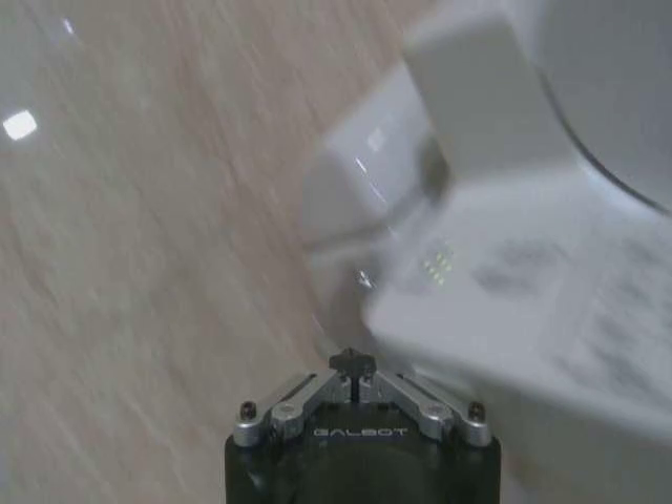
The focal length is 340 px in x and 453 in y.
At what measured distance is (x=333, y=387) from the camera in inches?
6.17

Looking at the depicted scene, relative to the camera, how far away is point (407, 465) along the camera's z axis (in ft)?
0.37

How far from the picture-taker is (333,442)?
12.4 centimetres

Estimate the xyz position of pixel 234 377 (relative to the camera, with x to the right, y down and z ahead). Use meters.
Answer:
(-0.162, 0.140, 0.540)

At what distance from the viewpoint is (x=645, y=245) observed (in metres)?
0.13

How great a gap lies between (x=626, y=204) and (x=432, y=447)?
0.378ft

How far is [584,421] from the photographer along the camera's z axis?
4.08 inches

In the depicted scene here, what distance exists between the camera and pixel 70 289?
18.63 inches

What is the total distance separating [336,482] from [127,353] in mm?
484

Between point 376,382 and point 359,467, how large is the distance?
5.2 centimetres

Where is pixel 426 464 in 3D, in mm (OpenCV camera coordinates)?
(30, 51, 114)

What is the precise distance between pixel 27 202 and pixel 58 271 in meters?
0.08

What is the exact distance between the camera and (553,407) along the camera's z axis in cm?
11.0

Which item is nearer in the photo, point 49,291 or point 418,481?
point 418,481

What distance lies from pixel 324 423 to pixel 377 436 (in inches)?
0.82

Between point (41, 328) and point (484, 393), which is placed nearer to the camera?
point (484, 393)

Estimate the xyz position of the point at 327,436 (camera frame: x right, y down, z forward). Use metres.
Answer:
(-0.004, 0.049, 0.128)

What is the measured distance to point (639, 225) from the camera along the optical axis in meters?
0.13

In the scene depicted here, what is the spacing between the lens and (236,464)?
11.6 cm

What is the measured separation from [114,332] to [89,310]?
0.130 feet

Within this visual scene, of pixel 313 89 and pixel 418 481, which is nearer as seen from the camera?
pixel 418 481
